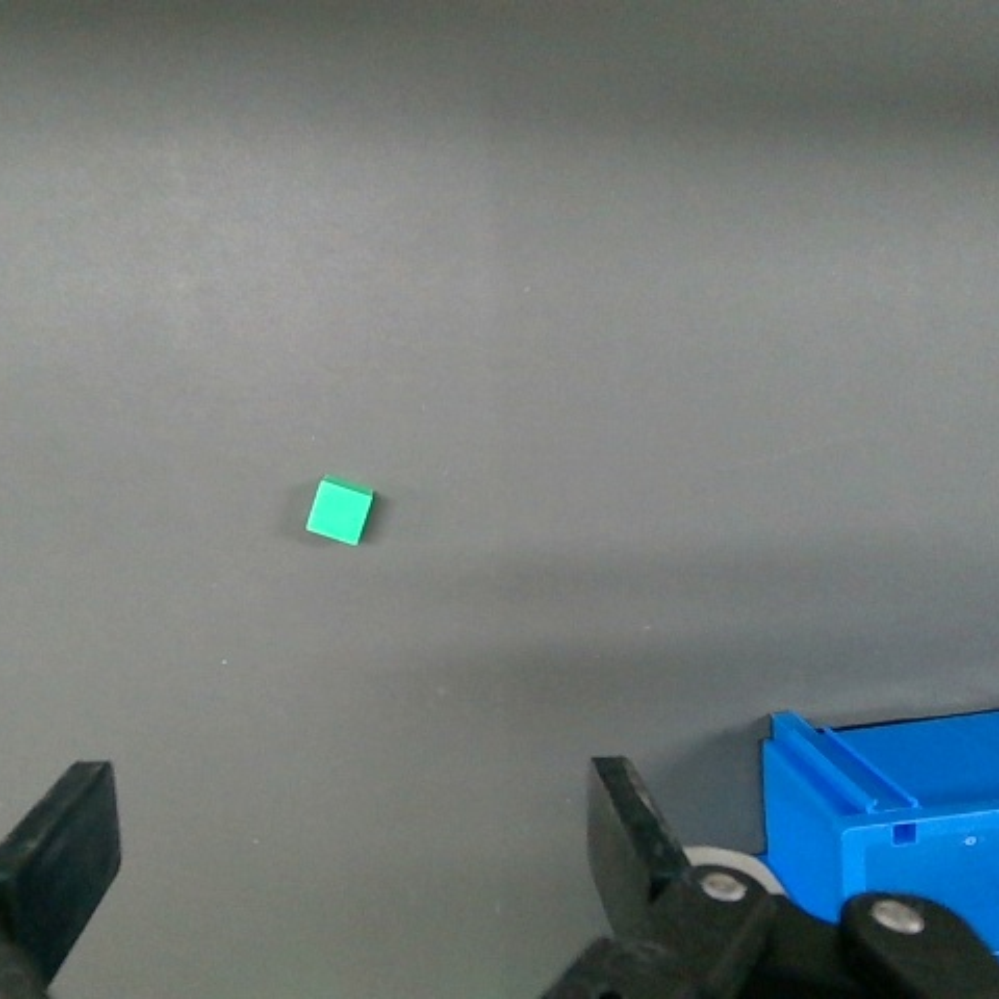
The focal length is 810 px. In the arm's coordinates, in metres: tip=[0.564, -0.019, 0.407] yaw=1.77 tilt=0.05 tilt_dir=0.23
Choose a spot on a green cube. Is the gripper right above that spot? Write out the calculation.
Green cube: pixel (342, 504)
Spot straight below the gripper: (391, 518)
Offset right in the image ≈ -0.033 m
Offset up in the image ≈ 0.013 m
Image right, in the arm's axes = (cos(yaw), sin(yaw)) = (cos(1.77), sin(1.77)) = (-0.198, 0.980)
Image up, in the arm's axes = (-sin(yaw), cos(yaw)) = (-0.980, -0.198)
Move = offset right · image right + offset up · image up = -0.033 · (-0.198, 0.980) + 0.013 · (-0.980, -0.198) = (-0.006, -0.035) m
Target = tip + move = (0.564, -0.019) + (-0.006, -0.035) = (0.558, -0.054) m
Distance to move = √((-0.006)² + (-0.035)²) = 0.036 m
Lined up (within 0.02 m)? 0.036 ≥ 0.02, so no
